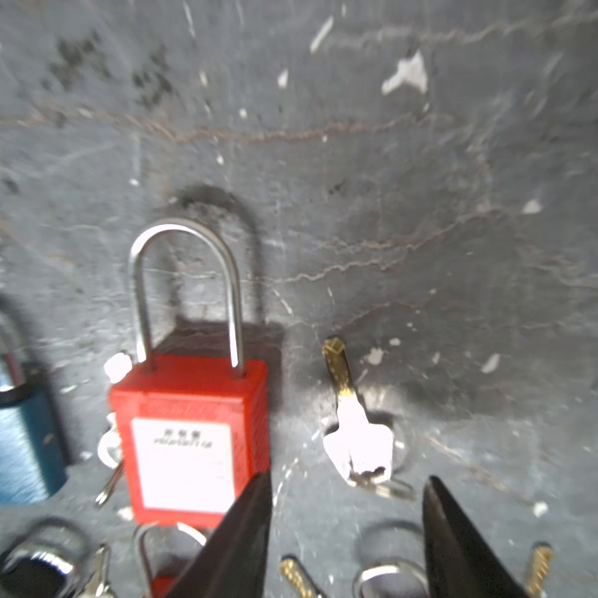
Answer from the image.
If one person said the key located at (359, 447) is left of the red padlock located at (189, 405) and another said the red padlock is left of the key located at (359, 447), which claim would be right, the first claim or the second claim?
the second claim
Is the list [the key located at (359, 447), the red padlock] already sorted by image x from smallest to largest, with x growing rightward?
no
